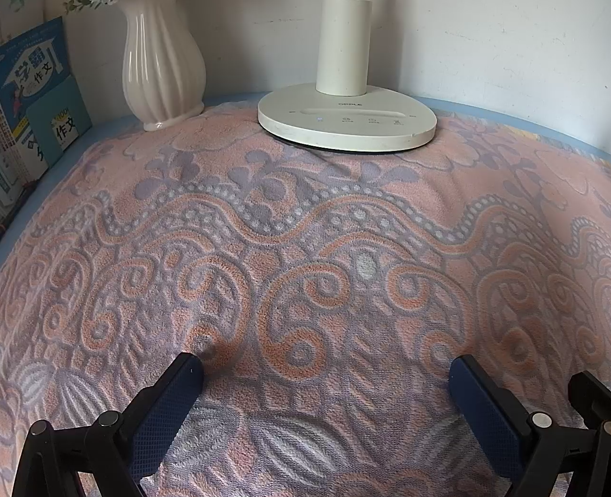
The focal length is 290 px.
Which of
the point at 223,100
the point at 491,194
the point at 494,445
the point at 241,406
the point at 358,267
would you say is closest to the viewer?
the point at 494,445

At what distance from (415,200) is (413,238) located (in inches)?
1.27

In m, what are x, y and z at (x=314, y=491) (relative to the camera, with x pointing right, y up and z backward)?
(0.002, -0.082, -0.074)

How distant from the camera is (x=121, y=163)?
0.21m

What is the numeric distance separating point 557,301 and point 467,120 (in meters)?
0.22

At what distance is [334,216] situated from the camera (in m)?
0.16

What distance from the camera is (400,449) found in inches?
3.24

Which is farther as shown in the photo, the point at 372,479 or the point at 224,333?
the point at 224,333

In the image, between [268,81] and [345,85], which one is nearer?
[345,85]

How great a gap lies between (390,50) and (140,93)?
27.9cm

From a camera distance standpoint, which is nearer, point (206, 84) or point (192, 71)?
point (192, 71)

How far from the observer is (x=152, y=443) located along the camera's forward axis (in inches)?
2.45

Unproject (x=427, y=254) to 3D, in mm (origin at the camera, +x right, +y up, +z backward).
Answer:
(61, -3, -139)

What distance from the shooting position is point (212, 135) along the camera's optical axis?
22.4 cm

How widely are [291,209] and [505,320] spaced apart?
0.413 feet

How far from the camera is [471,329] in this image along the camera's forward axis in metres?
0.11

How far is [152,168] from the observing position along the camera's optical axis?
7.77 inches

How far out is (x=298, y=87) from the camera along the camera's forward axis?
270mm

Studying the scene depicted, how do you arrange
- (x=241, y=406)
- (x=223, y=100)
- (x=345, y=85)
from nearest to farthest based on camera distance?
1. (x=241, y=406)
2. (x=345, y=85)
3. (x=223, y=100)

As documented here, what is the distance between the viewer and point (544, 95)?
268 mm

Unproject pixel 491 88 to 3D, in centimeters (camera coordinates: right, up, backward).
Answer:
(23.9, 21.9, -28.7)

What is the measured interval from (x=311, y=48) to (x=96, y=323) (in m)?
0.34

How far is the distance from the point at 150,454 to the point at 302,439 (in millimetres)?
53
